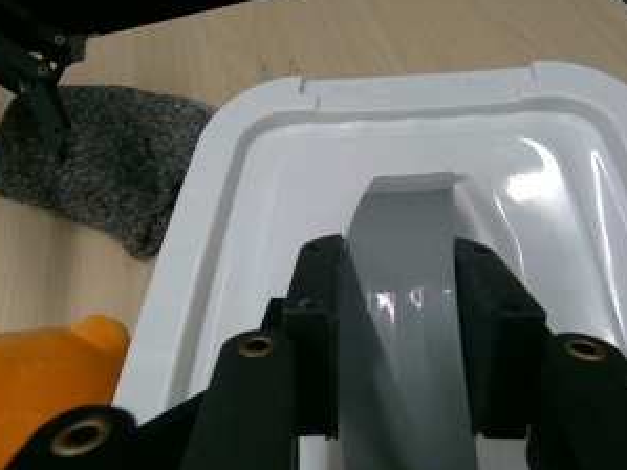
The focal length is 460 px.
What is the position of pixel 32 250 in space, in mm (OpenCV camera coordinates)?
(-196, 11, 334)

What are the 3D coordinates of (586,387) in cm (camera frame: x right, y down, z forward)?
(3.6, 2.0, 5.8)

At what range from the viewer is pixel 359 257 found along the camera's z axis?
0.303 ft

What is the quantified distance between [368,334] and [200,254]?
97 millimetres

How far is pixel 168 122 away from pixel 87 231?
9.8 centimetres

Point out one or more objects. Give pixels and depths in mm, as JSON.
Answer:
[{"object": "white lid", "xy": [219, 198], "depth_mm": 177}]

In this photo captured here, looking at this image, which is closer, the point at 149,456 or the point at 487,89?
the point at 149,456

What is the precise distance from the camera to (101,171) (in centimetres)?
31.7

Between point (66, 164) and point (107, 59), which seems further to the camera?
point (107, 59)

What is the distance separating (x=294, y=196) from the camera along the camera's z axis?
18.1 centimetres

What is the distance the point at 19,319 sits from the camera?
0.996ft

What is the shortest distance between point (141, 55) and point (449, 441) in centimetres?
47.0

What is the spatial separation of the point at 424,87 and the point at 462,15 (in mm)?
297

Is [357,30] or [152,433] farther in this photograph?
[357,30]

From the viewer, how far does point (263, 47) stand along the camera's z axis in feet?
1.43

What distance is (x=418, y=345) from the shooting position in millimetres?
79

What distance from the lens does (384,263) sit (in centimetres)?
9.0

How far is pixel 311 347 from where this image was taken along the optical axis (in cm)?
7.4
